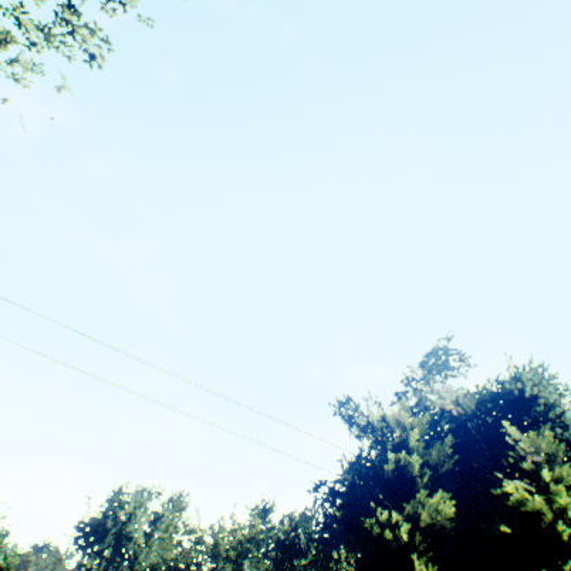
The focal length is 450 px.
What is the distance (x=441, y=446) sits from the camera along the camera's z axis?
1285 cm

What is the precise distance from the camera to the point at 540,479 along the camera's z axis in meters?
10.1

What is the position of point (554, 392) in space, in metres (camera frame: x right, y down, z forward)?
(9.16, 3.53, 15.17)

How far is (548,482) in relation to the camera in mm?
10111

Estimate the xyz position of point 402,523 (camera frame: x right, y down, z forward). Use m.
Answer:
(3.17, 6.13, 12.45)

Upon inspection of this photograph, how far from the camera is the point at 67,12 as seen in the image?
40.5ft

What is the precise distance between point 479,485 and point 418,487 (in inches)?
121

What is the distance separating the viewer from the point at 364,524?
11869 millimetres

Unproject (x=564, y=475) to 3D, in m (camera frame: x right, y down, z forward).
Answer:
(6.24, 4.13, 10.13)

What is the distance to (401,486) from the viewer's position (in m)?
12.8

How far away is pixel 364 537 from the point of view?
11961mm

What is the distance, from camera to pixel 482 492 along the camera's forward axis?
14.6 meters

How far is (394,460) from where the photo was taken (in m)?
12.7
